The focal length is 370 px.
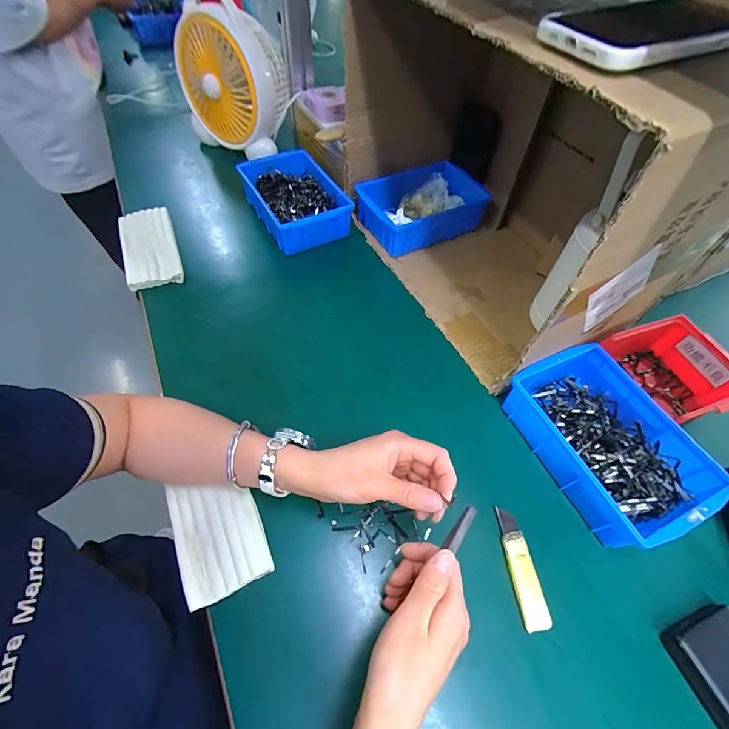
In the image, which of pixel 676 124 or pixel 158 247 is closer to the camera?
pixel 676 124

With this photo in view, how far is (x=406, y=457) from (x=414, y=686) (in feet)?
0.49

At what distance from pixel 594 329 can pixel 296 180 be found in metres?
0.54

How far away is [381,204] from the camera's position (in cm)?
67.1

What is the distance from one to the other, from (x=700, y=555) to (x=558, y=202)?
471 millimetres

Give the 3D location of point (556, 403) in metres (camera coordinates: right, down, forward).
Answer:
(0.240, 0.048, 0.461)

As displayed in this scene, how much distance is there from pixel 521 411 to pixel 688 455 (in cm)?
17.4

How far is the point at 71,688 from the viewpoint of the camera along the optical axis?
0.20 metres

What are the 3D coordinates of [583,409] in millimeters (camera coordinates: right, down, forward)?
(269, 55, 454)

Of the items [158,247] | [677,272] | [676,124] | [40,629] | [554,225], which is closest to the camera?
[40,629]

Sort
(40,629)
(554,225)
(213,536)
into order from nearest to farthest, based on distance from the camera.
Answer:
(40,629)
(213,536)
(554,225)

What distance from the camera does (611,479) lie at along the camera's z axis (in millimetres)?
394

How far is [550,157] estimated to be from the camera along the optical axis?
0.55 meters

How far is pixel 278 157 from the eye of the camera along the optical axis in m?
0.69

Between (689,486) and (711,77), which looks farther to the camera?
(689,486)

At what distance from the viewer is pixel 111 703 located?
0.23 meters

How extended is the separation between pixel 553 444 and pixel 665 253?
218 millimetres

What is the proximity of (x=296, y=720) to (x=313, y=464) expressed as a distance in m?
0.21

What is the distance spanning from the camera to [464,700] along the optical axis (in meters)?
0.31

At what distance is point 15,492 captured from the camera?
8.16 inches

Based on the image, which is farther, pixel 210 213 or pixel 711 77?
pixel 210 213

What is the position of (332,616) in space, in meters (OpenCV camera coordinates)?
(-0.030, 0.233, 0.341)

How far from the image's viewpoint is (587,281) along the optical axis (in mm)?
319
